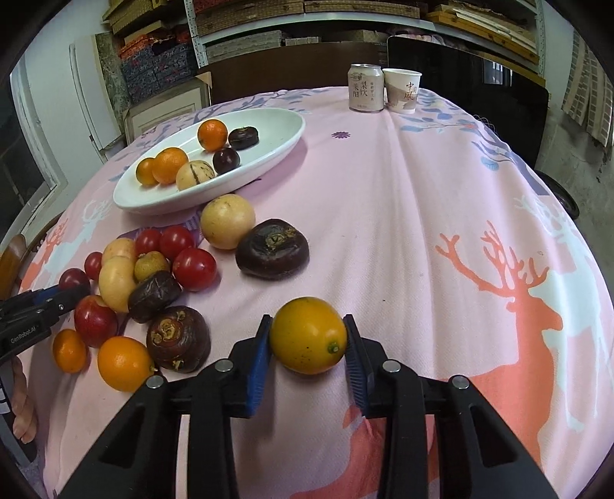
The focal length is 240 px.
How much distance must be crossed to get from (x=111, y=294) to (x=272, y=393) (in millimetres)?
128

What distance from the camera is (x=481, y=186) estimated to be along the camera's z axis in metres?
0.18

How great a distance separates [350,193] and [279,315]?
135 mm

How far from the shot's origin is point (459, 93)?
28.67 inches

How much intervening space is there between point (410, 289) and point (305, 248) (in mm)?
70

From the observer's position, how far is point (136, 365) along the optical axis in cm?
10.0

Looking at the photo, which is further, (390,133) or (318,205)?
(390,133)

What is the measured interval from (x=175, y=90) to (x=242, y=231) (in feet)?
4.31

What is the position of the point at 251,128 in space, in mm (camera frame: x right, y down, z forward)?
(-73, -172, 263)

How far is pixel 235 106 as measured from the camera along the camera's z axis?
450 mm

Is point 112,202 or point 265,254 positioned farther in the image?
point 112,202

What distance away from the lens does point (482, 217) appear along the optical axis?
15.6cm

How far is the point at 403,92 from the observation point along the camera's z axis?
0.31 meters

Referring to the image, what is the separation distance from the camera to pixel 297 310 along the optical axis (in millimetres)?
103

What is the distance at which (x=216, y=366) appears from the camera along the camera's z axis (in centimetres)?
7.6

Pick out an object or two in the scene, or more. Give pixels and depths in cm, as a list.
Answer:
- yellow-orange citrus fruit (307, 330): 9.7 cm
- paper cup (402, 90): 30.7 cm
- drink can (365, 88): 31.4 cm

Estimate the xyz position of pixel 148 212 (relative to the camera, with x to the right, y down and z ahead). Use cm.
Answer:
(-15.0, -4.7, 18.2)

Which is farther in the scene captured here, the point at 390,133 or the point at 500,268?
the point at 390,133
